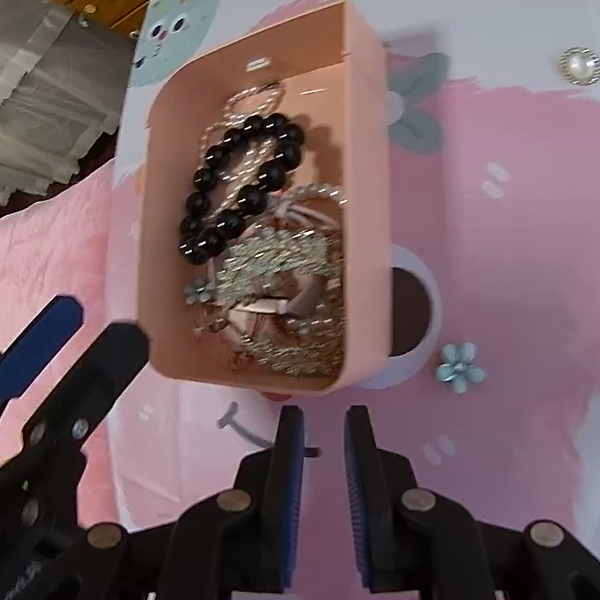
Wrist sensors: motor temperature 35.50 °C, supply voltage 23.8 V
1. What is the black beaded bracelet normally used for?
Wearing on the wrist
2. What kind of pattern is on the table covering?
Cartoon faces and shapes
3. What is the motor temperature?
The motor temperature is 35.50 °C.
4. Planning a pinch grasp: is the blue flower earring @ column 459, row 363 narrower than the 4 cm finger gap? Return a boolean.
true
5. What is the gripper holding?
The gripper is open and isn't holding anything.
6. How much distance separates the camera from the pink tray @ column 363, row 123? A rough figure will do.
Around 17 cm.
